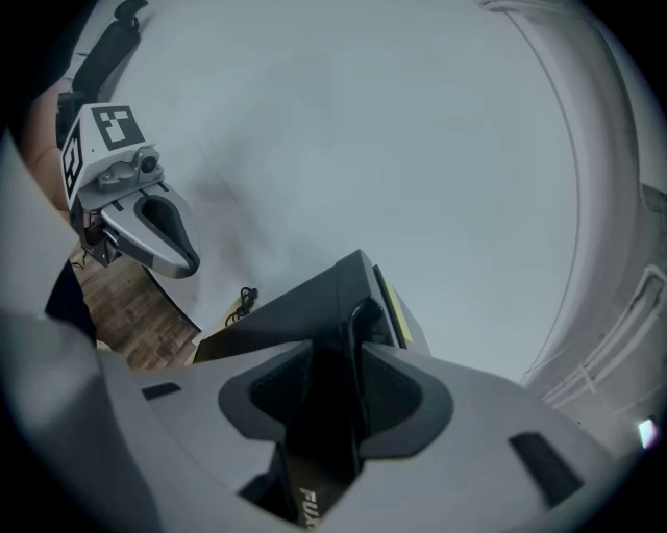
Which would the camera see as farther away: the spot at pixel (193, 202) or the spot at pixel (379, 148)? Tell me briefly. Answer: Probably the spot at pixel (193, 202).
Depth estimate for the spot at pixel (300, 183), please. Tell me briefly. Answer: Estimated at 371mm.
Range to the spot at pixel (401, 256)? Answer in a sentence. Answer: I'd say 433mm.
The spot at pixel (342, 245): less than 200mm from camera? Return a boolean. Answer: false
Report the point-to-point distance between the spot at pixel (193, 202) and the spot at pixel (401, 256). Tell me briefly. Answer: 721mm or so.
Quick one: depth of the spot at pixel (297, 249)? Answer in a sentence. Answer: It's 461mm away.
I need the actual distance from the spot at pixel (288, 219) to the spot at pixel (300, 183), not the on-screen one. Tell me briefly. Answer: About 103mm.
